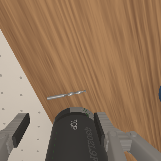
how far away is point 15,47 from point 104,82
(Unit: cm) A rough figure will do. Point 104,82 and point 15,47 sit about 12 centimeters from each other.
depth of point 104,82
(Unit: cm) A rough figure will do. Looking through the camera, point 104,82 is about 16 centimeters away.
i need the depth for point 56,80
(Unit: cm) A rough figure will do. From the viewpoint of this photo, point 56,80 is 15 centimeters away.
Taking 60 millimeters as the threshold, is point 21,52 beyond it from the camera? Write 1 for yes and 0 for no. 1
